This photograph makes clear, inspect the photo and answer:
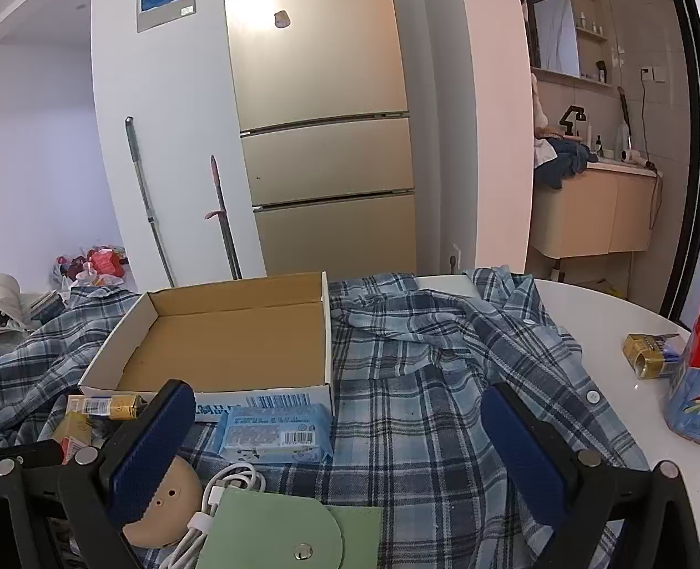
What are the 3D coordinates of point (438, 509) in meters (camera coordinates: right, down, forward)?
(0.056, 0.139, 0.173)

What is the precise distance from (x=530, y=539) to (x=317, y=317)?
304 mm

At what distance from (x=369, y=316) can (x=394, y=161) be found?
0.745 m

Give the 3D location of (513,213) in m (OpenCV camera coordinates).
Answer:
(0.613, -0.262, 1.153)

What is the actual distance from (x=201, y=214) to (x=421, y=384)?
154.1 cm

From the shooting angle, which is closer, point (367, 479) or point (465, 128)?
point (367, 479)

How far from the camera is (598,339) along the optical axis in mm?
301

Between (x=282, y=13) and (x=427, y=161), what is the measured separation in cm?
93.9

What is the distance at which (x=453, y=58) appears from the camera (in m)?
1.048

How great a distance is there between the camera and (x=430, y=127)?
1416mm

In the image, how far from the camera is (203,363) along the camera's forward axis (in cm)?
31.8

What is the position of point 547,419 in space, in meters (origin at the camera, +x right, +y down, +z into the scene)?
(0.137, 0.092, 0.193)

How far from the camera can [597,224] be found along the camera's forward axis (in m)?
1.161

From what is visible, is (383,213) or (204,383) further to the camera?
(383,213)

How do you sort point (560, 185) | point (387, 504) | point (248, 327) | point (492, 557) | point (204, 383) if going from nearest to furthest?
point (492, 557) → point (387, 504) → point (204, 383) → point (248, 327) → point (560, 185)

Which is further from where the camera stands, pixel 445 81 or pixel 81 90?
pixel 81 90

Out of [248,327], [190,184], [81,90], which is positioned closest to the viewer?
[248,327]

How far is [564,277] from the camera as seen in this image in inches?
67.32

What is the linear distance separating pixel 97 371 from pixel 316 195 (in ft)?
2.828

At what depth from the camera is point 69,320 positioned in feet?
1.153

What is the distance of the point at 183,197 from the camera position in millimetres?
1484

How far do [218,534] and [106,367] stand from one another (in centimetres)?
22.8

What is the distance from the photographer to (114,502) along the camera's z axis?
52 mm
